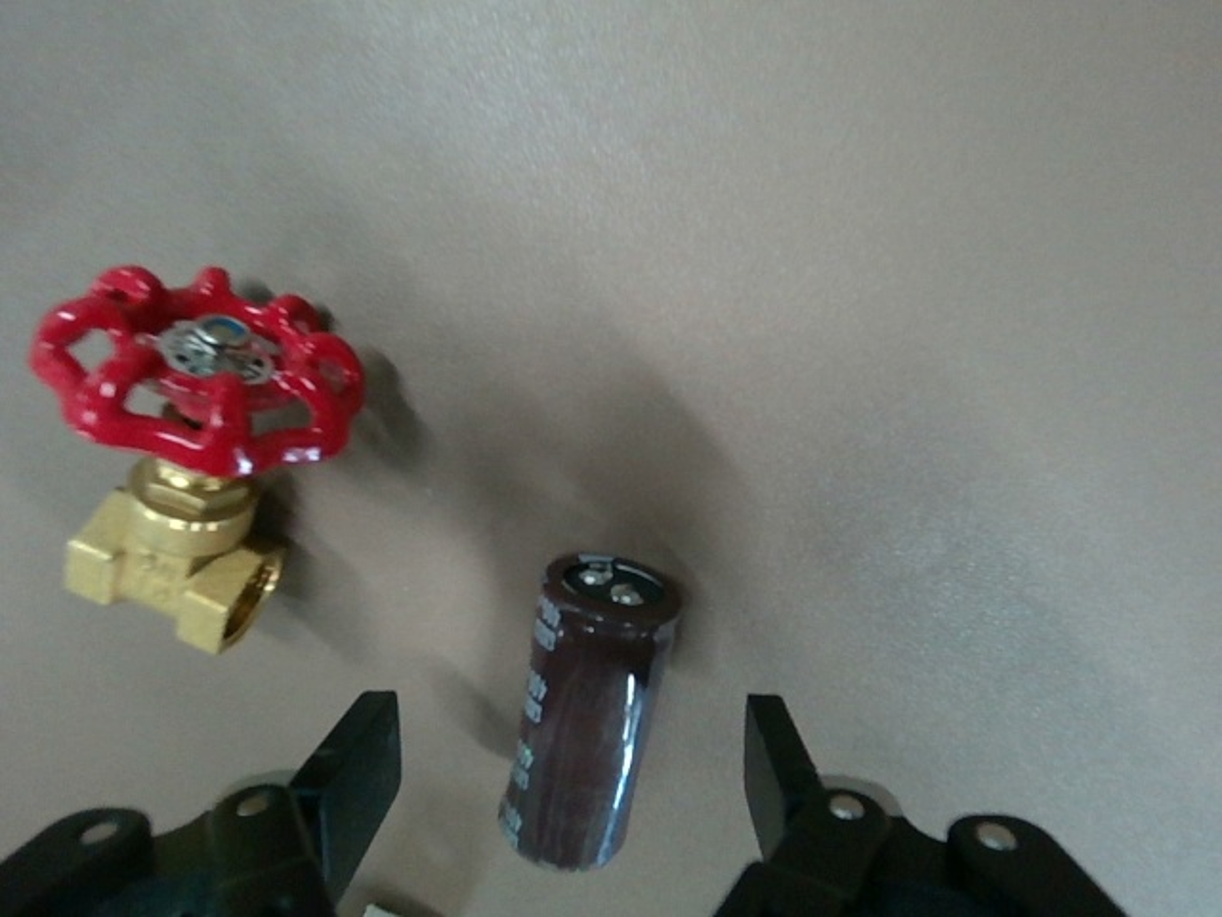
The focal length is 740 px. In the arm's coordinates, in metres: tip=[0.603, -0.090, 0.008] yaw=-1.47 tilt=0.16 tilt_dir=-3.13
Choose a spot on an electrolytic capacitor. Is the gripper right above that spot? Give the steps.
Electrolytic capacitor: pixel (592, 717)
Spot straight below the gripper: (570, 746)
Gap right in the image ~ 0.005 m
Gap up in the image ~ 0.015 m
Image right, in the arm's axes = (cos(yaw), sin(yaw)) = (cos(-1.47), sin(-1.47)) = (0.101, -0.995)
Image up, in the arm's axes = (-sin(yaw), cos(yaw)) = (0.995, 0.101)
Move = gap right * image right + gap up * image up = 0.005 * (0.101, -0.995) + 0.015 * (0.995, 0.101) = (0.015, -0.003) m
New position = tip + move = (0.603, -0.090) + (0.015, -0.003) = (0.618, -0.093) m
Distance to move = sqrt(0.015**2 + (-0.003)**2) = 0.015 m
Lined up (within 0.02 m)? 0.015 < 0.02, so yes
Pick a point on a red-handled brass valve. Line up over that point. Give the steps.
Red-handled brass valve: pixel (193, 440)
Spot straight below the gripper: (570, 746)
Gap right in the image ~ -0.054 m
Gap up in the image ~ 0.078 m
Image right, in the arm's axes = (cos(yaw), sin(yaw)) = (cos(-1.47), sin(-1.47)) = (0.101, -0.995)
Image up, in the arm's axes = (-sin(yaw), cos(yaw)) = (0.995, 0.101)
Move = gap right * image right + gap up * image up = -0.054 * (0.101, -0.995) + 0.078 * (0.995, 0.101) = (0.072, 0.062) m
New position = tip + move = (0.603, -0.090) + (0.072, 0.062) = (0.675, -0.028) m
Distance to move = sqrt(0.072**2 + 0.062**2) = 0.095 m
Lined up already (within 0.02 m)? 0.095 >= 0.02, so no
